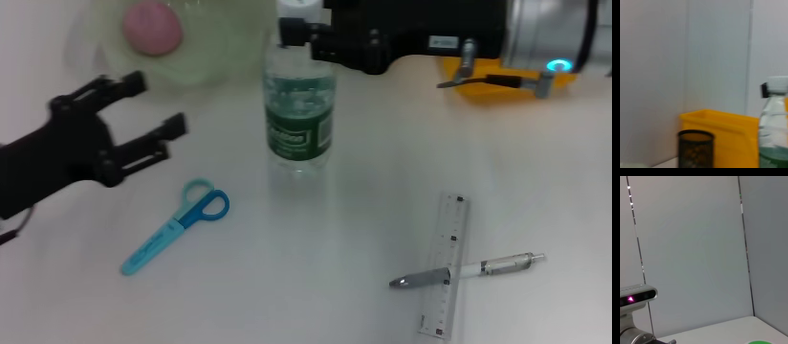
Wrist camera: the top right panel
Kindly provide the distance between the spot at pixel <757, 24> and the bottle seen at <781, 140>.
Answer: Approximately 73 centimetres.
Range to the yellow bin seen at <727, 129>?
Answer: Approximately 50 centimetres.
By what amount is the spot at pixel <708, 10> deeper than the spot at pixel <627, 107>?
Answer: Approximately 21 centimetres.
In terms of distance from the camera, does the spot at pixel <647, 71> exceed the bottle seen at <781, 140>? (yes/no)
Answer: Yes.
